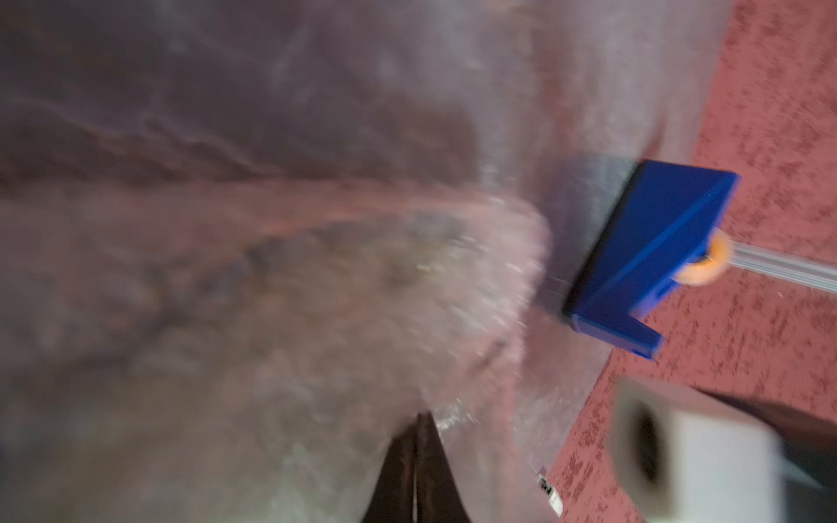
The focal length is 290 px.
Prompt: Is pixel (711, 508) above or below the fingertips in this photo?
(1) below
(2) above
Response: 1

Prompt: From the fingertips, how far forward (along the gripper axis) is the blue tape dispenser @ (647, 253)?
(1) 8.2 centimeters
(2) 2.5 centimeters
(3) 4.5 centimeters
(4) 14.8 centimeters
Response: 4

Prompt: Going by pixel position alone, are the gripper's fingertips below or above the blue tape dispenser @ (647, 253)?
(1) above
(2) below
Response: 2

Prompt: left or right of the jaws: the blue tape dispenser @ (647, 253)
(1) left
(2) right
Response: 2

